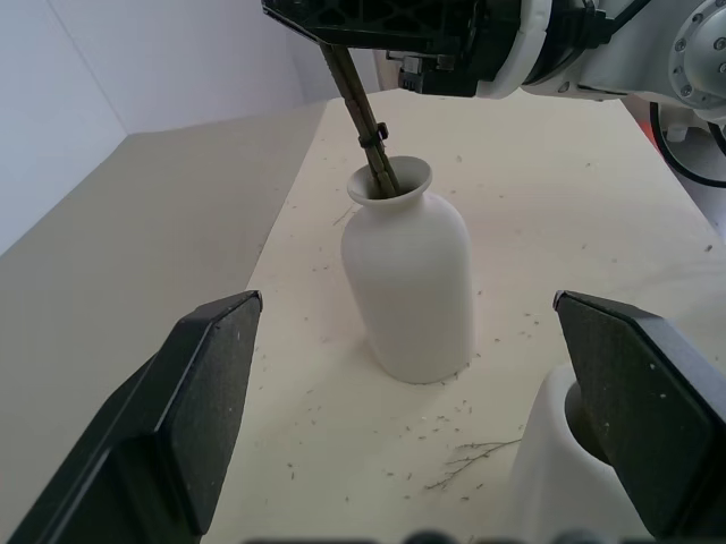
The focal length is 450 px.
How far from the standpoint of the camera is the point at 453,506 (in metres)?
0.238

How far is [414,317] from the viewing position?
0.255 m

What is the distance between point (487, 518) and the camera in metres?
0.230

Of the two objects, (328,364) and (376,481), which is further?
(328,364)

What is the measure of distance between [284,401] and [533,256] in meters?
0.225

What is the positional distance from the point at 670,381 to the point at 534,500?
0.078 metres

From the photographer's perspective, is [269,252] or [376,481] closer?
[376,481]

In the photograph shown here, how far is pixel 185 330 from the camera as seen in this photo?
0.251ft

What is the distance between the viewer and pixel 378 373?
0.311 m

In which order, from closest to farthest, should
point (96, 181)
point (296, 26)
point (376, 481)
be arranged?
1. point (296, 26)
2. point (376, 481)
3. point (96, 181)

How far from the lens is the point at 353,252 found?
0.245 meters

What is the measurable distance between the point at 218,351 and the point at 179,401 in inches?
0.60

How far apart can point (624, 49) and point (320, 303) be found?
26.8 centimetres

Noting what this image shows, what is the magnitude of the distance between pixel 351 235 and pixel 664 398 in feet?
0.634

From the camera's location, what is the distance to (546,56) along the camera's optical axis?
0.206m

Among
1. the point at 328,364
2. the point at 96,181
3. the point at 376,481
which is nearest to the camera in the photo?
the point at 376,481

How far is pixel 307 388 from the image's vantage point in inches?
12.39

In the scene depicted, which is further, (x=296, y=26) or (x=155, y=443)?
(x=296, y=26)

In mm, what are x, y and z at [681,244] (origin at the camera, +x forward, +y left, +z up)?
(335, -241, 24)

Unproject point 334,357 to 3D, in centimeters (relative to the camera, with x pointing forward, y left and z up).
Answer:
(33.0, 2.3, -6.1)

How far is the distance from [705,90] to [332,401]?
0.901 ft

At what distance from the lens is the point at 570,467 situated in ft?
0.353

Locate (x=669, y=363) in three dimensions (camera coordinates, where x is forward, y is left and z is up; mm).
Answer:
(68, -47, -13)
